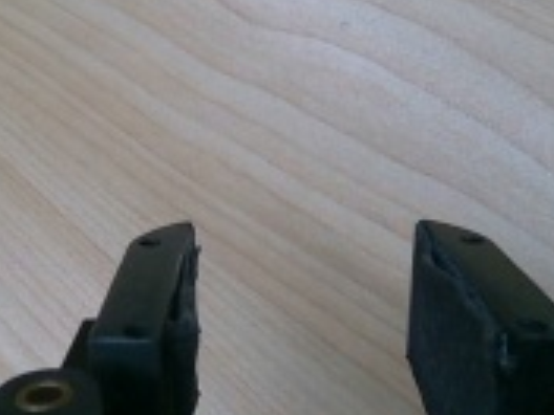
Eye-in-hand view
From the lens, point (61,146) is about 18.0 centimeters away.
Ranking point (86,227) and point (451,275) by depth, the farther comes out as point (86,227).
The estimated depth of point (316,268) from the camera is 15.6 centimeters.
Point (262,155) lies at roughly 16.7 centimeters from the camera.
Comparing point (20,143) with point (118,394), the object at greater depth is point (20,143).
